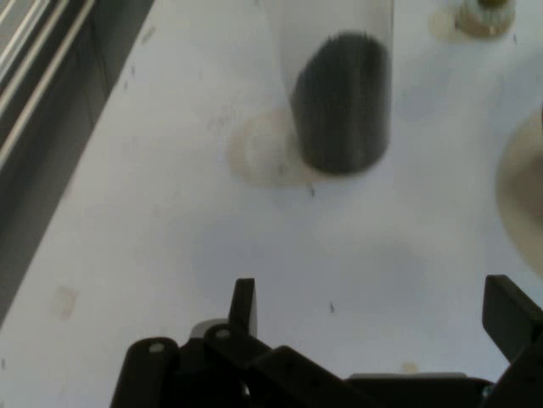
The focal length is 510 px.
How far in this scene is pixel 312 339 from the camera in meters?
0.30

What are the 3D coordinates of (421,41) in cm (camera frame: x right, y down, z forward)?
(11.1, -12.2, 38.6)

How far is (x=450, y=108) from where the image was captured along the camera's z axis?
35.3 cm

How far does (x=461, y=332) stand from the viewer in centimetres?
28.2

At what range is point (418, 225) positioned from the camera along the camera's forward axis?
31.7 centimetres

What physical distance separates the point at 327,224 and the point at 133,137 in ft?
0.56

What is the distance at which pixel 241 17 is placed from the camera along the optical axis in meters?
0.44

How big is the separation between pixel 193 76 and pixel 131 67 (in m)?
0.06

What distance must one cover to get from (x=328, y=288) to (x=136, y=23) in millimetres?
614

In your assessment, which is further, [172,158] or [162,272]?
[172,158]

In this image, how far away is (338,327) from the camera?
0.972 feet

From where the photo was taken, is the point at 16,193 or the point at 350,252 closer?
the point at 350,252

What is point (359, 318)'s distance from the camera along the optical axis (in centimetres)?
29.7

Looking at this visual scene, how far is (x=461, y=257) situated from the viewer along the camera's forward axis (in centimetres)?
30.2

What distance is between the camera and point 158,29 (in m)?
0.45

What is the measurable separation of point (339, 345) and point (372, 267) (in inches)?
2.00

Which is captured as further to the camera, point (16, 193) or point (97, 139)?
point (16, 193)

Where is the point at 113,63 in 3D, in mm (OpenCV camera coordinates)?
(-224, -199, 731)

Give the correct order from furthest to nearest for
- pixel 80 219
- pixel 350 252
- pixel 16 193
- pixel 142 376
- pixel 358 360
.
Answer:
pixel 16 193
pixel 80 219
pixel 350 252
pixel 358 360
pixel 142 376

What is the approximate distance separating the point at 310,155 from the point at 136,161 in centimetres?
13.3

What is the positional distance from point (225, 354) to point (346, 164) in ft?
0.74

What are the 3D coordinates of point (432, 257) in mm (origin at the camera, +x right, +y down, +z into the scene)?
(95, 31, 306)

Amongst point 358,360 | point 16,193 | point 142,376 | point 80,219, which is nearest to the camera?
point 142,376
